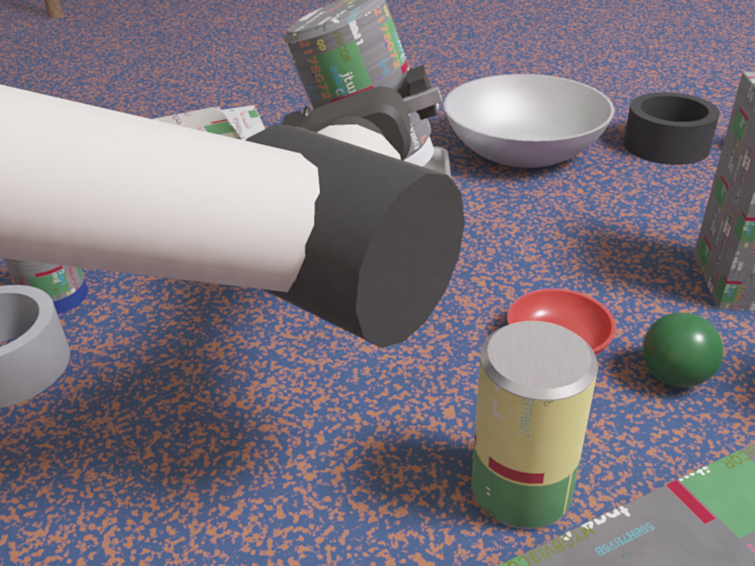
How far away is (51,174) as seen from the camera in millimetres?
299

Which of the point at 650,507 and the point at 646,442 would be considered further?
the point at 646,442

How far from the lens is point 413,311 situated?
403 millimetres

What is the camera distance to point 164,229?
1.076 feet

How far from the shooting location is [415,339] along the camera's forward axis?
623mm

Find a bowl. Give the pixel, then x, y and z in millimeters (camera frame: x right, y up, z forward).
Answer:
(528,118), at (191, 209, 940)

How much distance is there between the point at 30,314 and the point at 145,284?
108mm

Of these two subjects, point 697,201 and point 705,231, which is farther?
point 697,201

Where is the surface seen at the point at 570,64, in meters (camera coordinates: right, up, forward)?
(0.293, 0.331, 1.126)

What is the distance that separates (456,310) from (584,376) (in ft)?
0.82

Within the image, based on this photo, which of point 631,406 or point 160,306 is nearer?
point 631,406

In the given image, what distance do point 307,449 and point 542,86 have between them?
23.86 inches

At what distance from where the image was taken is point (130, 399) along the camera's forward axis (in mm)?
576

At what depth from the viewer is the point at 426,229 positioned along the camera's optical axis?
383 millimetres

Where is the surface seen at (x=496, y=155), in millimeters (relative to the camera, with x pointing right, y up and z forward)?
(132, 142, 824)

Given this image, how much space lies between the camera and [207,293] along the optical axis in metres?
0.68

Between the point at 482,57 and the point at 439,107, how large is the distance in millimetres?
205

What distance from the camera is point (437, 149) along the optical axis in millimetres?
871
